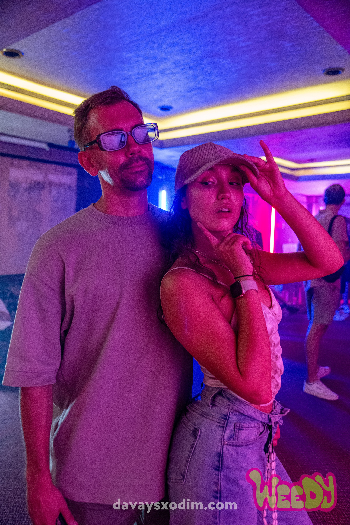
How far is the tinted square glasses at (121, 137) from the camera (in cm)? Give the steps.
Endpoints: (83, 146), (158, 131)
True span ≈ 18.5 cm
Span in pixels = √((158 − 83)² + (146 − 131)²) = 76 px
Focal length ≈ 450 px
Depth = focal length × true span / span in pixels = 450 × 18.5 / 76 = 109.5 cm
